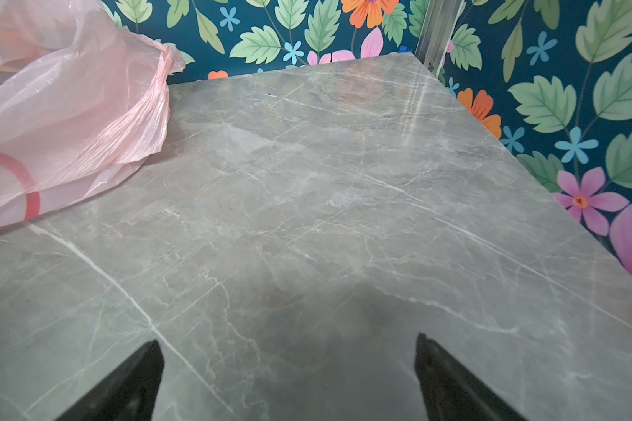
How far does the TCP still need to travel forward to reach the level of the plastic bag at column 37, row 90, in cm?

~13.4 cm

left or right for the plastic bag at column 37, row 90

left

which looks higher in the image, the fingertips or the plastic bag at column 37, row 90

the plastic bag at column 37, row 90

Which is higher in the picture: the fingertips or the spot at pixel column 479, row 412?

the fingertips

